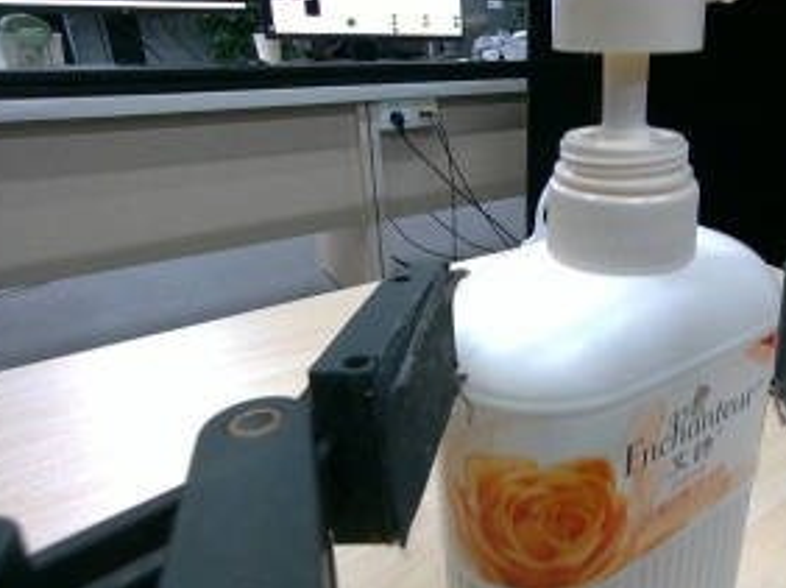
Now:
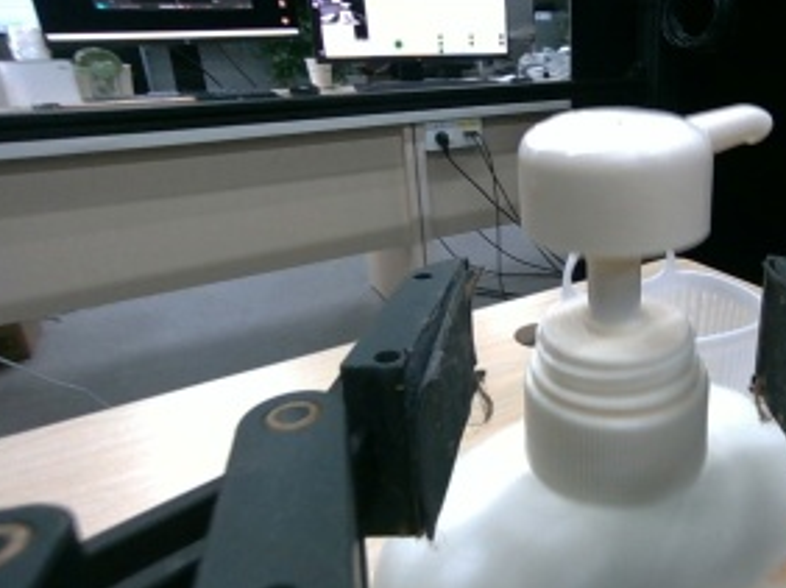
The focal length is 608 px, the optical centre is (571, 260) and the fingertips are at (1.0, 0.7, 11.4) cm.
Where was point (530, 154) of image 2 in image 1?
out of view
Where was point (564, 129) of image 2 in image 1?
out of view
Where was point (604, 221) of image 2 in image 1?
[626, 25]
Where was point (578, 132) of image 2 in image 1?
out of view
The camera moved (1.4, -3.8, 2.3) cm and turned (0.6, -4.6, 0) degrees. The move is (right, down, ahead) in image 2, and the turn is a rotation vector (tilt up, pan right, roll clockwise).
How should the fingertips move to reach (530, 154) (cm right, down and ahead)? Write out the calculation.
Match in image 1: out of view, so can't triangulate
Estimated depth: about 9.4 cm
Right of the camera = (x - centre x) * depth / focal length = (530 - 571) * 9.4 / 608 = -0.6 cm
Down from the camera = (y - centre y) * depth / focal length = (154 - 260) * 9.4 / 608 = -1.6 cm
From the fingertips = (right, down, depth) - fingertips = (-0.6, -1.6, 9.4) - (1.0, 0.7, 11.4) = (-1.6, -2.3, -2.0) cm
Between the fingers? no
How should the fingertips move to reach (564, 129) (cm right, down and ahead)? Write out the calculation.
Match in image 1: out of view, so can't triangulate
Estimated depth: about 9.5 cm
Right of the camera = (x - centre x) * depth / focal length = (564 - 571) * 9.5 / 608 = -0.1 cm
Down from the camera = (y - centre y) * depth / focal length = (129 - 260) * 9.5 / 608 = -2.0 cm
From the fingertips = (right, down, depth) - fingertips = (-0.1, -2.0, 9.5) - (1.0, 0.7, 11.4) = (-1.1, -2.7, -1.9) cm
Between the fingers? no
